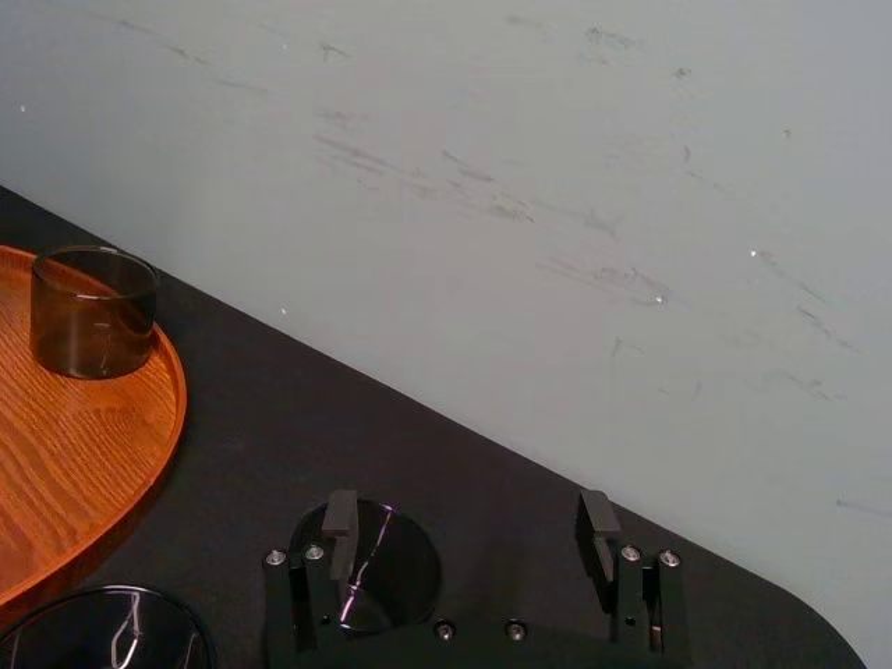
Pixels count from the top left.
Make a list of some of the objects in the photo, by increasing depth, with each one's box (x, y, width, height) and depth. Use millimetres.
1. round wooden tray: [0, 245, 187, 382]; 279 mm
2. brown glass cup: [31, 245, 128, 134]; 311 mm

